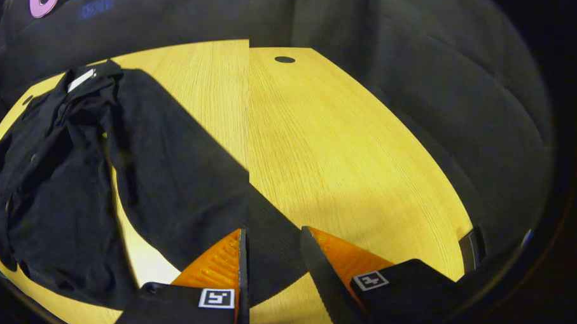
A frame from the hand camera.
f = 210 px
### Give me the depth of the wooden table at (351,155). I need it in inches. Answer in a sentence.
The camera sees the wooden table at (351,155) at a depth of 10.2 inches.

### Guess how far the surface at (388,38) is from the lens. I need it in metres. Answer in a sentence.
The range from the camera to the surface at (388,38) is 0.578 metres.

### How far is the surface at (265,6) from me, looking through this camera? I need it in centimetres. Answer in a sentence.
Looking through the camera, the surface at (265,6) is about 47.7 centimetres away.

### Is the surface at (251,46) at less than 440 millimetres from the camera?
No.

